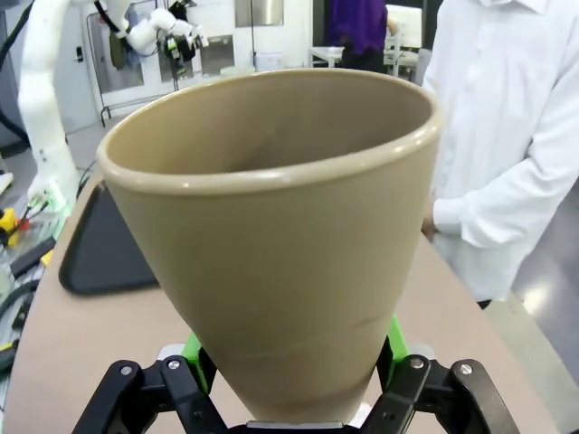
Query: Camera distance of the surface at x=128, y=135?
A) 8 centimeters
B) 5 centimeters
Result: A
Query: Tell me if the surface at x=460, y=14 is nearer to the camera than 30 centimeters.
A) No
B) Yes
Result: A
Query: Which one is closer up, the surface at x=564, y=253 or the surface at x=317, y=40?
A) the surface at x=317, y=40
B) the surface at x=564, y=253
Result: B
Query: closest to cam between the surface at x=117, y=211 and the surface at x=109, y=57?
A) the surface at x=109, y=57
B) the surface at x=117, y=211
Result: B
Query: distance from the surface at x=109, y=57 to the surface at x=117, y=211?
A) 554 centimeters
B) 379 centimeters
Result: B
Query: please estimate depth for the surface at x=541, y=413
A) 8 centimeters
B) 5 centimeters
C) 23 centimeters
D) 14 centimeters
Result: C
